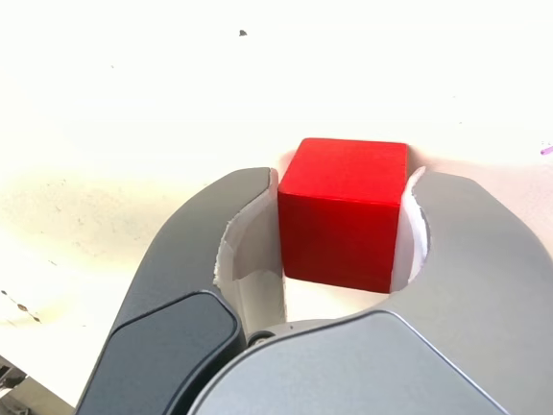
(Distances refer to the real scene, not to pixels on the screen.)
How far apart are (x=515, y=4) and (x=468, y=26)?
0.013 m

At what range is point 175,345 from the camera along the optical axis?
6.5 cm

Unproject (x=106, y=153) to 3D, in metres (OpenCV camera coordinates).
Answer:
(-0.087, -0.028, 0.191)

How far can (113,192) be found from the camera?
0.208m

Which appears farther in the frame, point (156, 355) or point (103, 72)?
point (103, 72)

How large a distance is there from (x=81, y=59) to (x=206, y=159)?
0.227 ft

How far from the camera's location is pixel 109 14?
14.6 centimetres

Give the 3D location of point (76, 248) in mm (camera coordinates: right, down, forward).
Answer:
(-136, 28, 252)

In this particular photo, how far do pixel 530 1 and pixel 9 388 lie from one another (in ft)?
3.842

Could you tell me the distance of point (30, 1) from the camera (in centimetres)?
15.3

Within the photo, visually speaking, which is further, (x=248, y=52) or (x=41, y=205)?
(x=41, y=205)

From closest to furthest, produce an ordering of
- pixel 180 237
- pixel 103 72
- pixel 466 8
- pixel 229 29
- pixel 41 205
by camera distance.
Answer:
pixel 180 237
pixel 466 8
pixel 229 29
pixel 103 72
pixel 41 205

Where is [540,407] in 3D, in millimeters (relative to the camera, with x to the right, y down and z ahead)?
(35, 26, 49)

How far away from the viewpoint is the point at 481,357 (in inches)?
2.15

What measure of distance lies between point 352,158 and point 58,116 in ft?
0.491

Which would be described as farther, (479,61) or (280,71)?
(280,71)

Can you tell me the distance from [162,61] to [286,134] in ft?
0.192

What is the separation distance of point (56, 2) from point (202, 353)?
158 millimetres

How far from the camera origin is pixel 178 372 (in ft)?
0.200

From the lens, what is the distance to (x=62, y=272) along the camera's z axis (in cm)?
27.6

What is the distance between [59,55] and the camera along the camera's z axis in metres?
0.164

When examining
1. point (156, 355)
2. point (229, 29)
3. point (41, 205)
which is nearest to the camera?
point (156, 355)

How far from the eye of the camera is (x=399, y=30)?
4.74 inches
